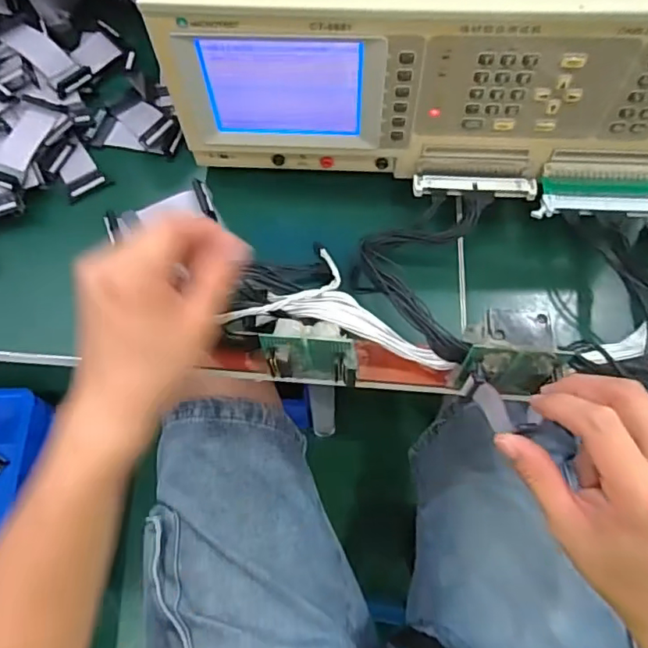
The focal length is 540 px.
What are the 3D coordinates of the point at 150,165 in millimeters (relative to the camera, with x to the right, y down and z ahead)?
(-171, -157, 524)

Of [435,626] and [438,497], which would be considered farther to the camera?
[438,497]

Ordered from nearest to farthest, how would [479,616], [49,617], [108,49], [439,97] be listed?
[49,617]
[439,97]
[479,616]
[108,49]

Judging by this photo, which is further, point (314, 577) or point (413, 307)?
point (314, 577)

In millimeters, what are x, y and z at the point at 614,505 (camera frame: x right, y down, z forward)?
(147, 90, 282)

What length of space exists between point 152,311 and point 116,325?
21 millimetres

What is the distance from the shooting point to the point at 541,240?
48.2 centimetres

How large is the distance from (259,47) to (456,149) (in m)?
0.180

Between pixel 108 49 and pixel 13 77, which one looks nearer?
pixel 13 77

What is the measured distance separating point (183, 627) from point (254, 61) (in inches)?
17.33

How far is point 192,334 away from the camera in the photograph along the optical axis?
0.326 meters

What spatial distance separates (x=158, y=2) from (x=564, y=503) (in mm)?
400

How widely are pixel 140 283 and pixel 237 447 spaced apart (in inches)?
8.56

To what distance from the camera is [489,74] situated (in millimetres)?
381

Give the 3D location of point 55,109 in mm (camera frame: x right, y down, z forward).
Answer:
(-254, -203, 497)

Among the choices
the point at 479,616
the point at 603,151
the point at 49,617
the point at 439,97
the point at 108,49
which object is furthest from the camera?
the point at 108,49

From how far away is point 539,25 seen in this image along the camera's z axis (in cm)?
34.3

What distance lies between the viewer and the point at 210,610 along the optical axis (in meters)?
0.437

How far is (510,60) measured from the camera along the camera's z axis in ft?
1.211

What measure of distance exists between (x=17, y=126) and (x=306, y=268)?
30.8 cm

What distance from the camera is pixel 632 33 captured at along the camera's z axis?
0.347 meters

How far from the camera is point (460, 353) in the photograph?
1.264ft

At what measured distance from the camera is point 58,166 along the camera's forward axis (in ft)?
1.687
